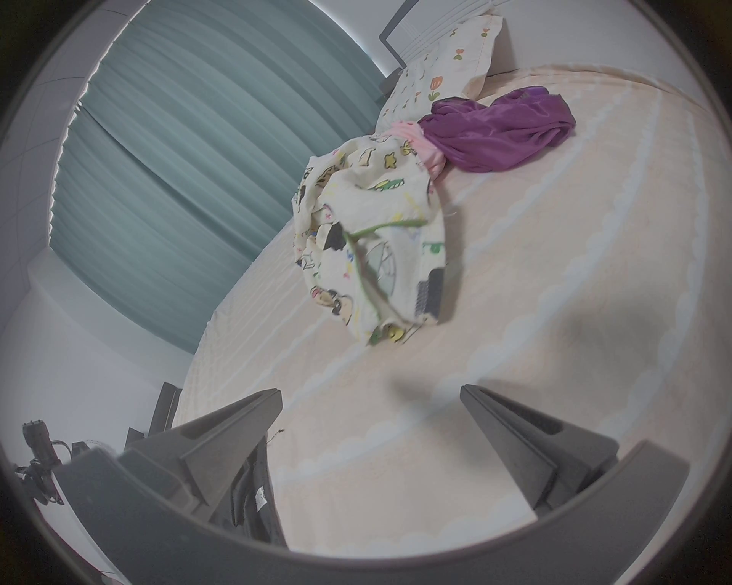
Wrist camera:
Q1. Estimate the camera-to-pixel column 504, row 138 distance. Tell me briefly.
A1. I'd say 14.4 cm.

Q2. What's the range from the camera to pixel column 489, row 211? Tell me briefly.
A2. Close to 16.2 cm.

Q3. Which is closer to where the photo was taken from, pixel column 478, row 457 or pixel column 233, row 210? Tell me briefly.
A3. That's pixel column 478, row 457.

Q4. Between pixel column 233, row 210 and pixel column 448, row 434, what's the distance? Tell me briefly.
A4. They're about 165.8 cm apart.

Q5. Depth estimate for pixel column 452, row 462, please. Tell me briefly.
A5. About 8.3 cm.

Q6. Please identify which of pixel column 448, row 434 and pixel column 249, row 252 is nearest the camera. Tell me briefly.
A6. That would be pixel column 448, row 434.

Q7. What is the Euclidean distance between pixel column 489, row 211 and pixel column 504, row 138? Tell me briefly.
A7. They're about 8.8 cm apart.

